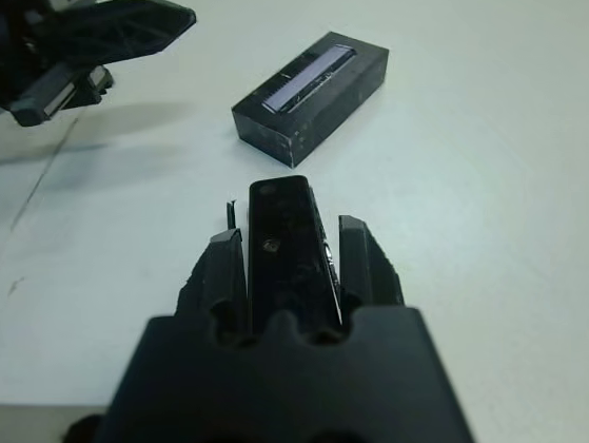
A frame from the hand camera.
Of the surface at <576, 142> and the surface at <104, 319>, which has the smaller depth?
the surface at <104, 319>
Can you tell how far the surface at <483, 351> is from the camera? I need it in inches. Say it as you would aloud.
six inches
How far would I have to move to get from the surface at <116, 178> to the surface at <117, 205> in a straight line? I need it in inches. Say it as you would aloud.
one inch
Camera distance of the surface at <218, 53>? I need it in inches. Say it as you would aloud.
twelve inches
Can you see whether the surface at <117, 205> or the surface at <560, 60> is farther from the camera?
the surface at <560, 60>
